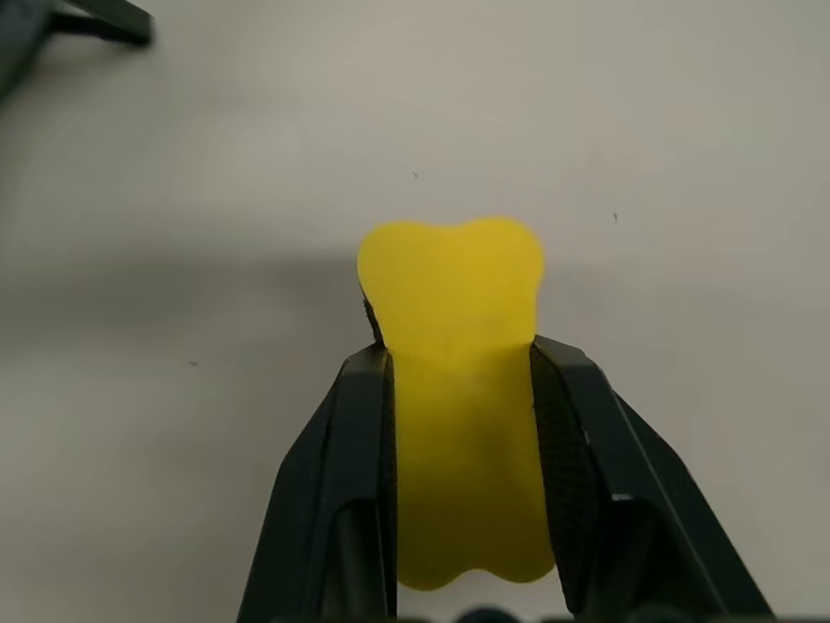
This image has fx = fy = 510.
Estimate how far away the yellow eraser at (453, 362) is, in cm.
9.6
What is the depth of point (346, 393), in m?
0.076
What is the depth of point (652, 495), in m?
0.061
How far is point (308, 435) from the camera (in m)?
0.071
